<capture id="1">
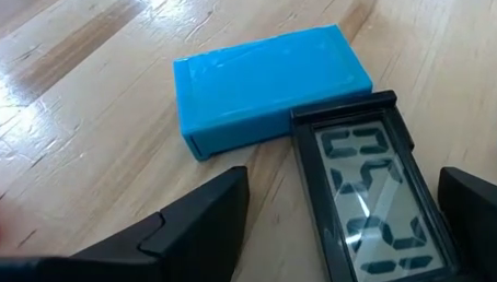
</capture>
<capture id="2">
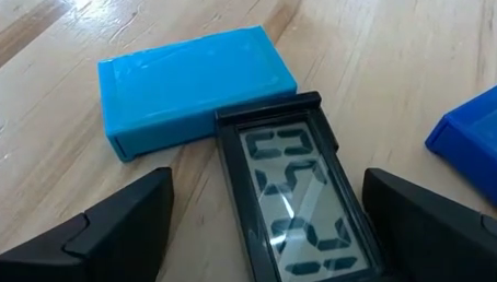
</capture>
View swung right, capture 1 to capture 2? yes
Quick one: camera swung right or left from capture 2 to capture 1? left
